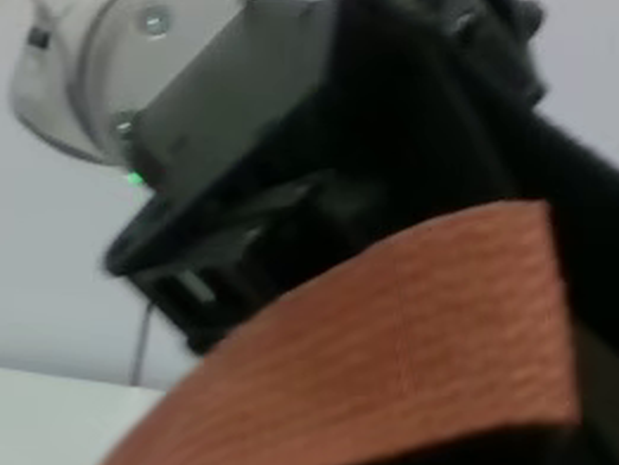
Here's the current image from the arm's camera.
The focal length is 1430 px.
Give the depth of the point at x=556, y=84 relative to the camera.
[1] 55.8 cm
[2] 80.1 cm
[2]

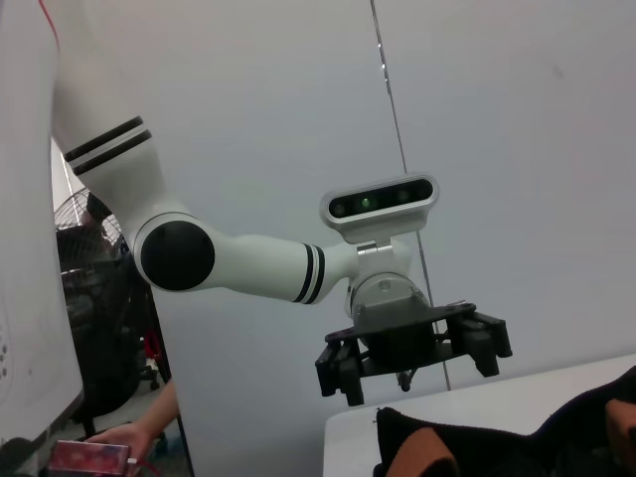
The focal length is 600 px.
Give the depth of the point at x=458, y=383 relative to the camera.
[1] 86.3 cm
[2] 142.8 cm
[1]

